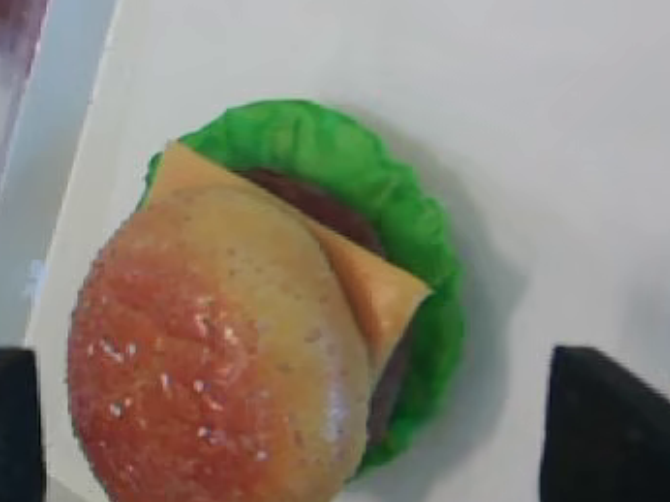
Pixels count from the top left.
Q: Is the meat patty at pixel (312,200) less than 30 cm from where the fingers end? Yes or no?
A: Yes.
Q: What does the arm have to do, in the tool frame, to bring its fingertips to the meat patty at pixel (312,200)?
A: 0.6 cm to the right; 2.3 cm down; 13.6 cm forward.
